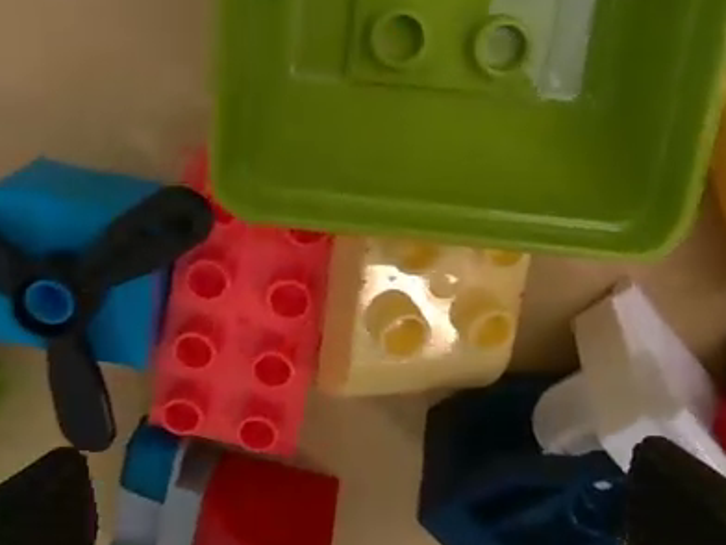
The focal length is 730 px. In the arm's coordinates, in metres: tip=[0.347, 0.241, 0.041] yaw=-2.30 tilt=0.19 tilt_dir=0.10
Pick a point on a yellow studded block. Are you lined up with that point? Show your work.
Yellow studded block: pixel (421, 316)
Where the gripper would land: (388, 345)
Gap right in the image ≈ 0.006 m
Gap up in the image ≈ 0.005 m
Image right, in the arm's axes = (cos(yaw), sin(yaw)) = (cos(-2.30), sin(-2.30)) = (-0.666, -0.746)
Image up, in the arm's axes = (-sin(yaw), cos(yaw)) = (0.746, -0.666)
Move = gap right · image right + gap up · image up = 0.006 · (-0.666, -0.746) + 0.005 · (0.746, -0.666) = (0.000, -0.008) m
Goal = tip + move = (0.347, 0.241) + (0.000, -0.008) = (0.347, 0.233) m
Distance to move = √(0.000² + (-0.008)²) = 0.008 m
Lined up (within 0.02 m)? 0.008 < 0.02, so yes
